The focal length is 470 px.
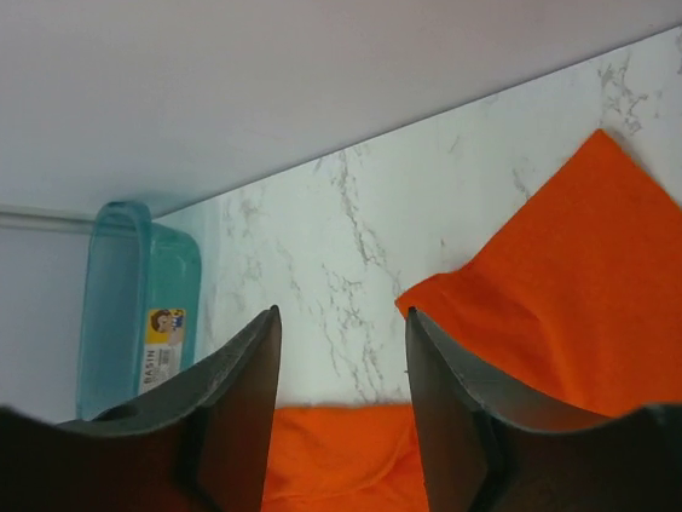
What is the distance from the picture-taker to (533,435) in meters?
0.047

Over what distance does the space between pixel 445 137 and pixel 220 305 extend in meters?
0.349

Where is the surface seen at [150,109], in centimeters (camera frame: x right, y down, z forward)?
(-13.3, -10.2, 33.1)

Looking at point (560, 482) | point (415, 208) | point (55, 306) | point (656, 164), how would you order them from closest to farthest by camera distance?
point (560, 482) < point (656, 164) < point (415, 208) < point (55, 306)

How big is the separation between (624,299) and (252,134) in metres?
0.289

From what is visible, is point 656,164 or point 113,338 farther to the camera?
point 113,338

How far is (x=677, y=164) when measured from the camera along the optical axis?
220 millimetres

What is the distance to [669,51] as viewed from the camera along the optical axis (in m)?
0.226

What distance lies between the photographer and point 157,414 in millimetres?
71

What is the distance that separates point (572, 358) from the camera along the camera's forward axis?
0.803 feet

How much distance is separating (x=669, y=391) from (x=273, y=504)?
365 mm

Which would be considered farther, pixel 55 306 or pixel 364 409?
pixel 55 306

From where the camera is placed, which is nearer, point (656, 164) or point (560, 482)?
point (560, 482)

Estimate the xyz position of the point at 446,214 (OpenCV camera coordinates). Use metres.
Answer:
(0.072, -0.028, 0.321)

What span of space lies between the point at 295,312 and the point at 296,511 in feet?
0.581

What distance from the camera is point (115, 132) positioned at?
375mm

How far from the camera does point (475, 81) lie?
286 mm

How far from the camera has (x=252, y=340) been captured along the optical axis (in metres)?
0.115

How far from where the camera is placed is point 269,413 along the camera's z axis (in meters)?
0.121

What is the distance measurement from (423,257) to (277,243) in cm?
18.8

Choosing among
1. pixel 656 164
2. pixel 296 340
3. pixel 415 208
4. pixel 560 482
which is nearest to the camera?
pixel 560 482

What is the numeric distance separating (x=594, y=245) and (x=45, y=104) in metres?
0.356

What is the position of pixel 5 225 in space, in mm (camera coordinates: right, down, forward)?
(-480, -43, 677)
